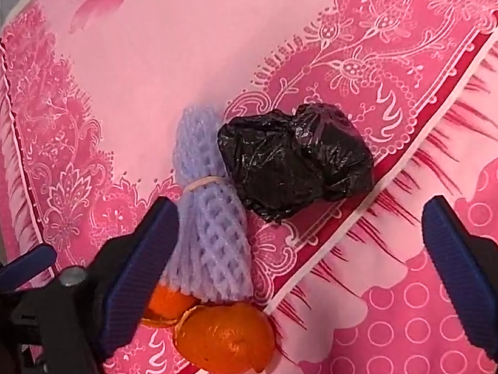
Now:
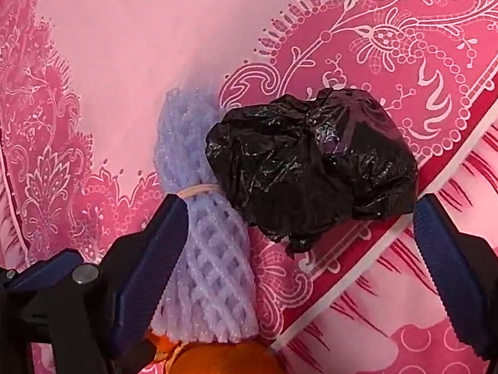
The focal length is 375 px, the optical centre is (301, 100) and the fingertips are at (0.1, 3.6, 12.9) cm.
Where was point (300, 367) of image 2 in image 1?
[288, 326]
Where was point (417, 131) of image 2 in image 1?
[376, 136]
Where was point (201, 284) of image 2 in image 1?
[209, 250]
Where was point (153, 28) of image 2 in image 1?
[166, 66]
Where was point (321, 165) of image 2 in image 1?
[300, 152]
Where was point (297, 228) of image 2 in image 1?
[283, 198]
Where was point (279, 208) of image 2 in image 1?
[270, 183]
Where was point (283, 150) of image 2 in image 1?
[272, 140]
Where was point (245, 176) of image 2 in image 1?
[245, 158]
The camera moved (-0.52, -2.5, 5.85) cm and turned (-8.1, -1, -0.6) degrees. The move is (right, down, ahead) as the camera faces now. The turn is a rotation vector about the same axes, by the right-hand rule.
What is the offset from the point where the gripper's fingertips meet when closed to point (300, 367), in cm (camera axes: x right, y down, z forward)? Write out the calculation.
Match in image 1: (288, 326)
Lens distortion: too large to triangulate
Depth ≈ 14.6 cm
Right of the camera ≈ 0.0 cm
Down from the camera ≈ 12.8 cm
From the fingertips = (right, down, depth) - fingertips = (0.0, 12.8, 14.6) - (0.1, 3.6, 12.9) = (-0.1, 9.2, 1.7) cm
If I closed now, would that point be between the fingertips? no
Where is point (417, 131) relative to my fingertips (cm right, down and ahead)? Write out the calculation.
Match in image 1: (376, 136)
Lens distortion: small
With the camera's turn undone = (376, 136) rotated by (8.1, 1, 0.6) degrees = (382, 84)
Disparity in y = 84 - 131 = -47 px
Pixels from centre = 84 - 100 = -16 px
Depth = (focal length × move down - pixels from centre × move ahead) / disparity = (375 × (-2.5) - (-16) × 5.85) / (-47) = (-937.5 - (-93.6)) / (-47) = -843.9 / (-47) = 18.0 cm
Right of the camera ≈ 5.8 cm
Down from the camera ≈ 1.5 cm
From the fingertips = (right, down, depth) - fingertips = (5.8, 1.5, 18.0) - (0.1, 3.6, 12.9) = (5.7, -2.1, 5.1) cm
If I closed now, would that point be between the fingertips? no
